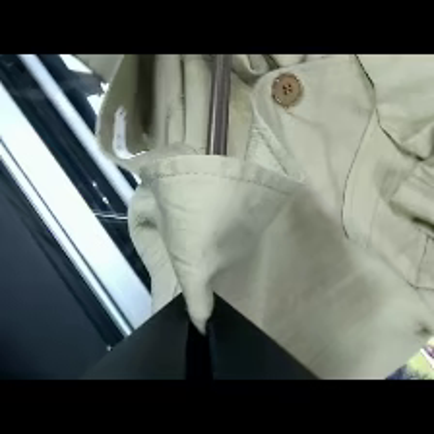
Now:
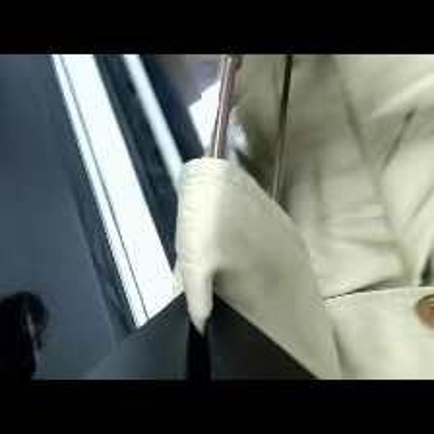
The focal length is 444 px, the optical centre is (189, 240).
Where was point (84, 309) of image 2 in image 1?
out of view
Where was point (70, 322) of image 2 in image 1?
out of view
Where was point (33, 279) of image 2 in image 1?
out of view
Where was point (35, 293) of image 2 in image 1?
out of view
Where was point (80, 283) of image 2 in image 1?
out of view
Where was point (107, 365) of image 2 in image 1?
on the gripper
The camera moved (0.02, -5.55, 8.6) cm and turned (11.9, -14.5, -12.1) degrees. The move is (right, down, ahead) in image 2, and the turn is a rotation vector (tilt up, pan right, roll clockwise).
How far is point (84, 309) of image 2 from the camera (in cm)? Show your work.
Same point in image 1: out of view, so can't triangulate
Estimated depth ≈ 35.6 cm
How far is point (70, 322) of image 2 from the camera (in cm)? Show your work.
Same point in image 1: out of view, so can't triangulate
Estimated depth ≈ 35.7 cm
